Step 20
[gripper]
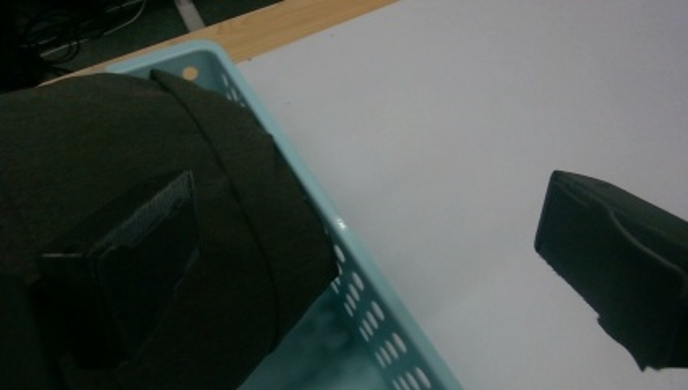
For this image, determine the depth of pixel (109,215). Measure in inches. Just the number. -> 2.6
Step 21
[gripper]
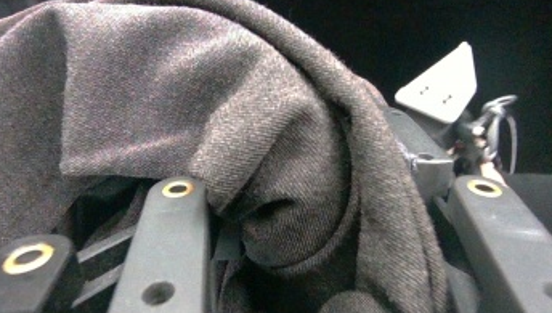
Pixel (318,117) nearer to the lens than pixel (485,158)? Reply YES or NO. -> YES.
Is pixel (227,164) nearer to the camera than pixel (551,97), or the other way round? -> pixel (227,164)
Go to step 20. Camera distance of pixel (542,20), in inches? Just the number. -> 15.6
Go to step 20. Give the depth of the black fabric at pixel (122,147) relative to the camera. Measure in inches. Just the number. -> 5.1
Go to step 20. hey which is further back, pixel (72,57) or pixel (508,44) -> pixel (72,57)
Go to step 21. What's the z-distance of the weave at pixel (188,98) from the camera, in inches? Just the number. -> 3.1
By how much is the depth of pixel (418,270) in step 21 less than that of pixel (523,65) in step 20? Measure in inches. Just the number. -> 11.1
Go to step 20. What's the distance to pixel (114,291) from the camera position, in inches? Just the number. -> 2.3
